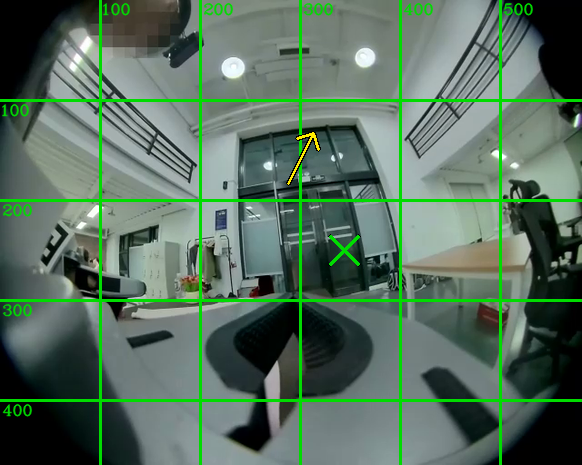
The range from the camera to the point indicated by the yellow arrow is 347 centimeters.
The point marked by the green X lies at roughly 275 centimeters from the camera.
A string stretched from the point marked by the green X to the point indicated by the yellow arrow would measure 328 centimeters.
